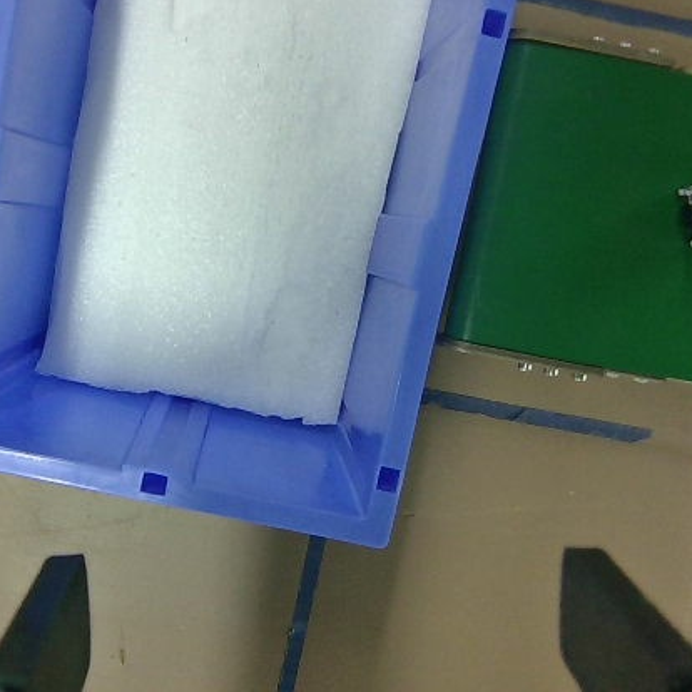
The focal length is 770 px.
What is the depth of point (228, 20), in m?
0.41
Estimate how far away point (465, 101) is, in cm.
31.1
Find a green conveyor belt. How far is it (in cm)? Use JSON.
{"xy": [579, 266], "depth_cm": 38.3}
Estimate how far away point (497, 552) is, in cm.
47.2
